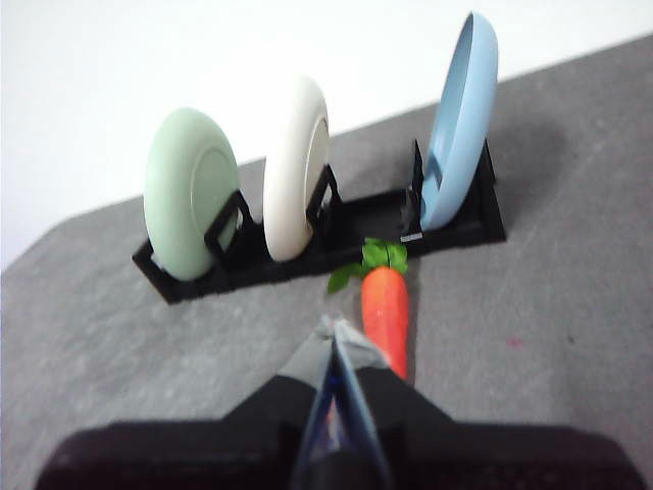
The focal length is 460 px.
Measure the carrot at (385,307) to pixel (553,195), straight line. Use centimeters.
approx. 21.6 centimeters
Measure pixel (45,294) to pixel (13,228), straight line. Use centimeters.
approx. 45.2 centimeters
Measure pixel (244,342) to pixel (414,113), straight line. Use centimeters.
approx. 48.2 centimeters
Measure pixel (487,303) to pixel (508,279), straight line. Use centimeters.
approx. 3.2 centimeters
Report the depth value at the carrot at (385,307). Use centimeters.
approx. 37.2 centimeters
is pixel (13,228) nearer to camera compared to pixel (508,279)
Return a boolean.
false
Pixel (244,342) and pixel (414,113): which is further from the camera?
pixel (414,113)
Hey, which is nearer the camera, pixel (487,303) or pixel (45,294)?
pixel (487,303)
